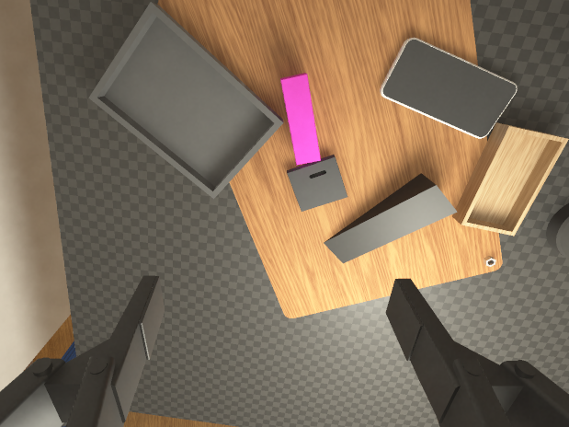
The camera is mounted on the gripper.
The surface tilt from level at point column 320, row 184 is 0°.
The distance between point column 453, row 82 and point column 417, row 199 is 0.144m.
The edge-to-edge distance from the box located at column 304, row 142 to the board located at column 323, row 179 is 0.008m.
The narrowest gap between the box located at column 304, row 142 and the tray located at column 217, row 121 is 0.006m.
